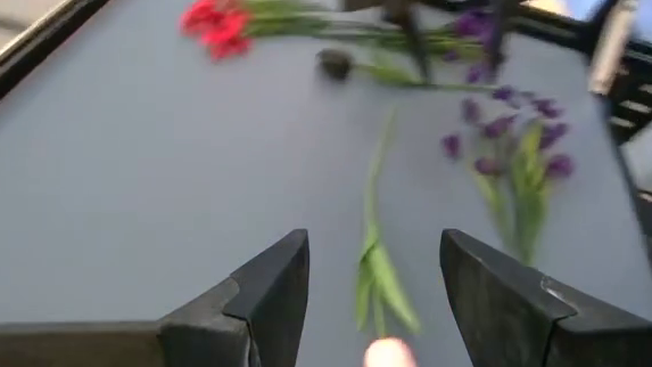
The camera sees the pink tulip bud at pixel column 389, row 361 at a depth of 28.6 centimeters.
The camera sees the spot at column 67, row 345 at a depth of 3.7 centimeters.
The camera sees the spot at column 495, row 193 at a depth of 41.9 centimeters.
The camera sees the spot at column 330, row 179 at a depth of 39.4 centimeters.
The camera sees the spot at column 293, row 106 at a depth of 44.4 centimeters.
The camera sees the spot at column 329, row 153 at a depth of 41.3 centimeters.
